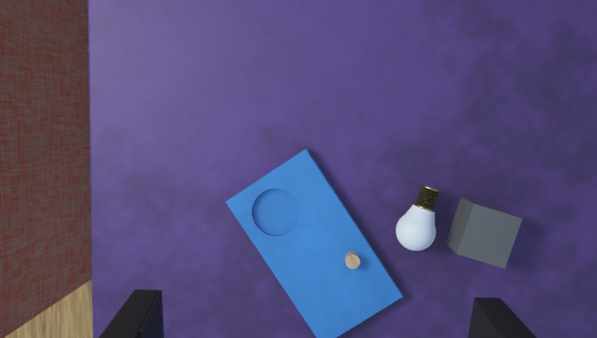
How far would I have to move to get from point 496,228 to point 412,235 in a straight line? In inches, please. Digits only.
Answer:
2.0
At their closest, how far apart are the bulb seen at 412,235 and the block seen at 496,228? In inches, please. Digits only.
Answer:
0.5
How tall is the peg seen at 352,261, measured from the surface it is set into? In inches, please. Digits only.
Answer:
0.3
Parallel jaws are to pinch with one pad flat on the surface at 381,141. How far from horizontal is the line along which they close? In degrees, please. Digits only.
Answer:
90
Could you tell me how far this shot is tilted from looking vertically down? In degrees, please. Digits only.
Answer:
6
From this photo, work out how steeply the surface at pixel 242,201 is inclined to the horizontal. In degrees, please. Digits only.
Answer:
0
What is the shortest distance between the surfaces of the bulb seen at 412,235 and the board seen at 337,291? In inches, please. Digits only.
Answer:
0.7
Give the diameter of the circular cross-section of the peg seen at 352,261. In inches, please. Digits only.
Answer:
0.4
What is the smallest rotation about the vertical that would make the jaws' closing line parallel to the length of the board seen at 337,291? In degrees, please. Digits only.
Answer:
55
